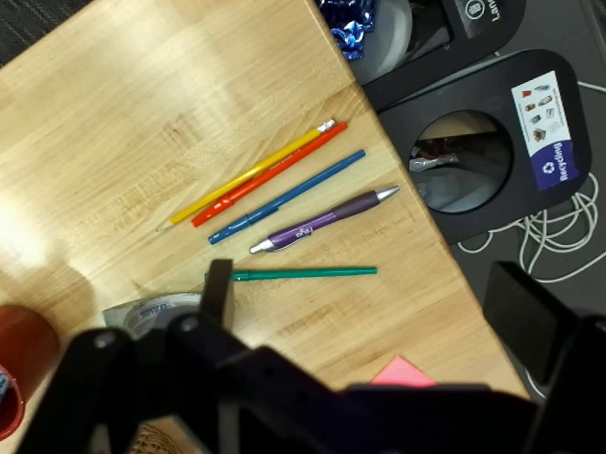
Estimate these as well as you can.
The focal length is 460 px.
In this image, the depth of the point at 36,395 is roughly 42.9 centimetres.
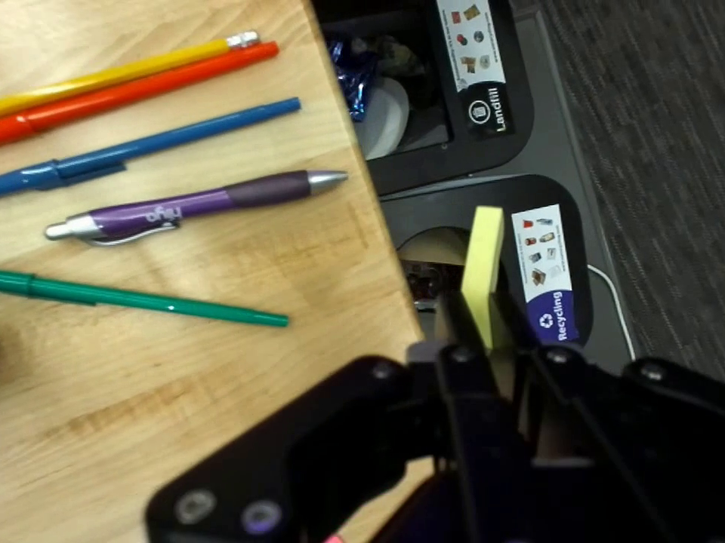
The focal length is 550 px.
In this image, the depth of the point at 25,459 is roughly 26.1 centimetres.
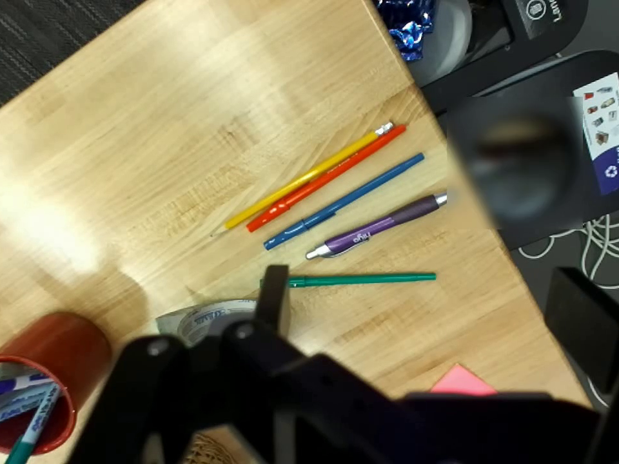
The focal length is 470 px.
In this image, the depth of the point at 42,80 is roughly 37.5 centimetres.
